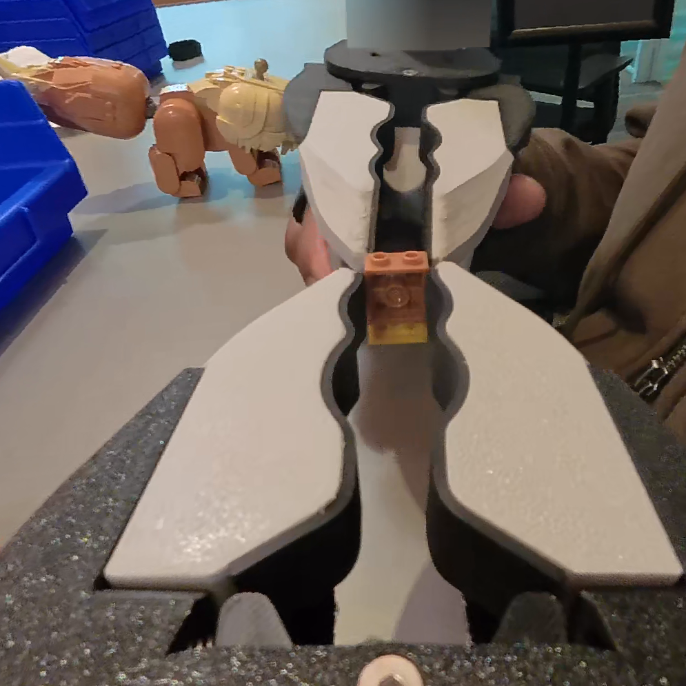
> How far does the tan brick animal at (222, 132) lie from the point of view of this shot? A rough figure will do.
40 cm
> Is it the surface at (0, 36) or the surface at (6, 112) that's farther from the camera?
the surface at (0, 36)
> Is it the surface at (448, 241) or the grey table at (136, 297) that's closer to the camera?
the surface at (448, 241)
> Is the camera closer to the surface at (502, 248) than to the surface at (200, 378)? (Y/N)
N
> What is the range offset of the surface at (315, 374) behind the surface at (640, 569)? A rough figure will do.
3 cm
> What's the 3D distance the tan brick animal at (222, 132) to the surface at (315, 374)? A rough figure will do.
35 cm
> Please estimate how far the surface at (200, 378) lies from the grey table at (136, 297). A rough figure will do.
27 cm
